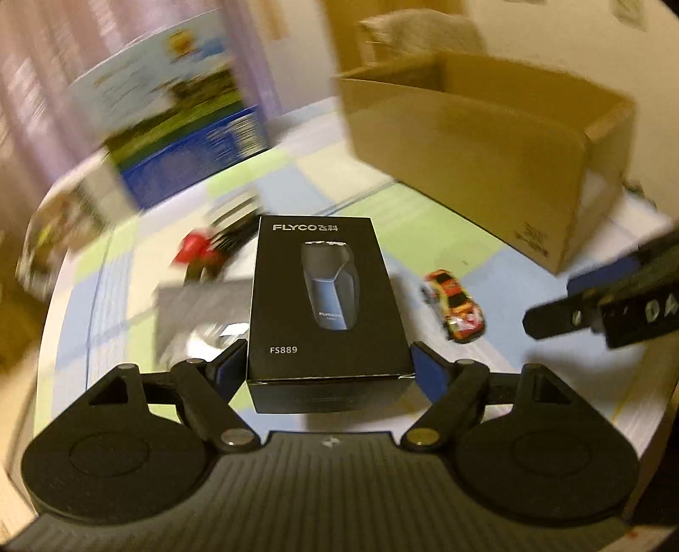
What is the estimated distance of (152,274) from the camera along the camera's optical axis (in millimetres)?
362

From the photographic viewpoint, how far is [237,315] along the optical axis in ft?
0.713

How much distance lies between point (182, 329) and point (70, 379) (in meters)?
0.216

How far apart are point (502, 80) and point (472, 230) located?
0.832 ft

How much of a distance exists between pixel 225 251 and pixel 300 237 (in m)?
0.145

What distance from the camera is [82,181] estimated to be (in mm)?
414

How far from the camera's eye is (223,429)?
6.1cm

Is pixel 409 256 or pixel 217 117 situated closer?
pixel 409 256

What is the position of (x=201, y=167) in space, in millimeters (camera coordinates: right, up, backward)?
(-227, 179, -505)

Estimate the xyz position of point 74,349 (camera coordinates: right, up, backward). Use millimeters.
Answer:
(-328, -103, -297)

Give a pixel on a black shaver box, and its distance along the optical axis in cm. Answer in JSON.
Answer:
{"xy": [326, 297], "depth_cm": 14.8}

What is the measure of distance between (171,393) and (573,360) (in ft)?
0.775

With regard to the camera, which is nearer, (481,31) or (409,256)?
(409,256)

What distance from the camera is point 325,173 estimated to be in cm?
42.7

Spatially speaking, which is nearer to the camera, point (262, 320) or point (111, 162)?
point (262, 320)

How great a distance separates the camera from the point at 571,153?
0.486 feet

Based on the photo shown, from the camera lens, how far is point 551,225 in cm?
19.6

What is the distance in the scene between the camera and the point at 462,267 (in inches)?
10.06
